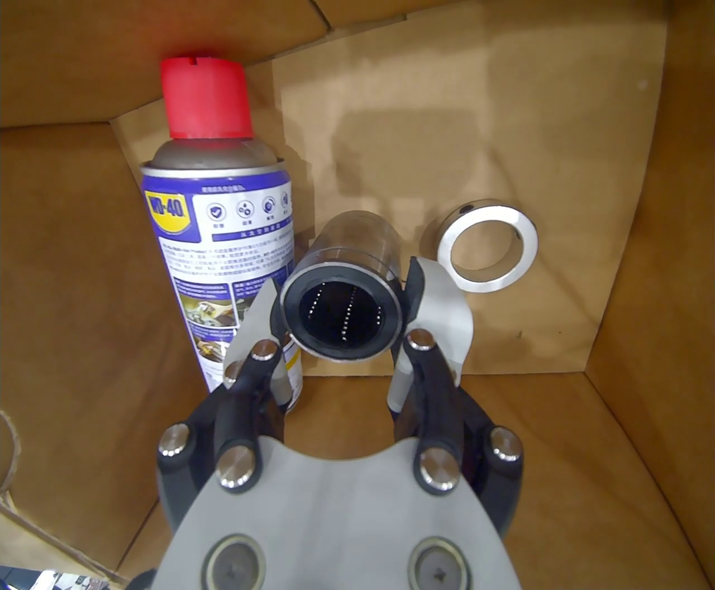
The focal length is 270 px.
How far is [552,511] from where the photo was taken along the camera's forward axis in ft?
0.40

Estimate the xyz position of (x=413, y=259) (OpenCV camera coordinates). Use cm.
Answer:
(2.8, -1.0, 11.3)

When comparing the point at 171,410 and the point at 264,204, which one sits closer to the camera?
the point at 264,204

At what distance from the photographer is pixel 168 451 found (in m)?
0.06

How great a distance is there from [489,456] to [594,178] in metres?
0.15

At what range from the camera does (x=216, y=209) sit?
0.335 feet

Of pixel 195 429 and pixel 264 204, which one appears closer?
pixel 195 429

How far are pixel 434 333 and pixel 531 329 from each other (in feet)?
0.43

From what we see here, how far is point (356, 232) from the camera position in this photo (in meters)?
0.12

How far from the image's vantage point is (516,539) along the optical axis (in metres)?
0.12

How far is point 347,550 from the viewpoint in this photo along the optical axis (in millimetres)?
46

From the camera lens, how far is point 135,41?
8.0cm

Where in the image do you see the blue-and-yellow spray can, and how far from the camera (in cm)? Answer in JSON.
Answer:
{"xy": [218, 235], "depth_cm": 10.7}

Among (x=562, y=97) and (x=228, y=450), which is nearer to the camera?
(x=228, y=450)

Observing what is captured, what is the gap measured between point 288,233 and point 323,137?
0.06 metres

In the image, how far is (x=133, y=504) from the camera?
14.9 cm

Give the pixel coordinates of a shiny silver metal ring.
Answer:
[487, 246]

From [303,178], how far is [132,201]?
0.12 m

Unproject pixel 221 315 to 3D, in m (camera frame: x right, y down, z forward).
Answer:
(-0.059, 0.016, 0.127)
